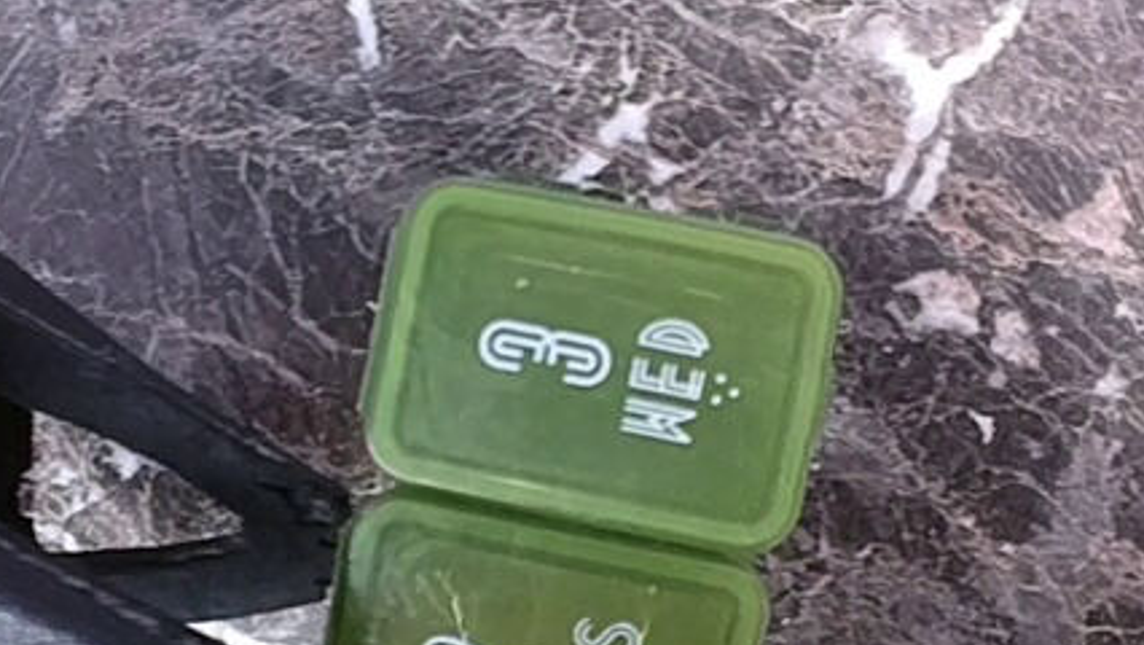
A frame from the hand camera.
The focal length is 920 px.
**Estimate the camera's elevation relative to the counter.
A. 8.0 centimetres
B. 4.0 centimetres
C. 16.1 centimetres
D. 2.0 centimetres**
C

